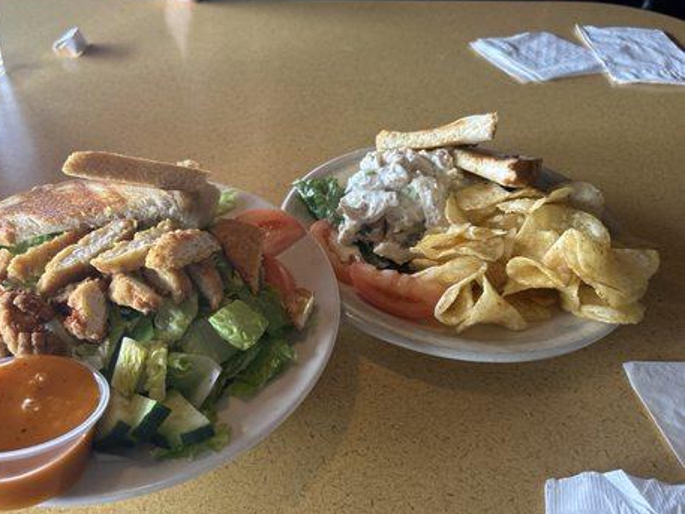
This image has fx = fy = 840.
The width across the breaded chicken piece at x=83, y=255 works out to 0.7 inches.
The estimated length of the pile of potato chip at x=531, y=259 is 6.1 inches.
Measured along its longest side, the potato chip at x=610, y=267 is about 2.3 inches.
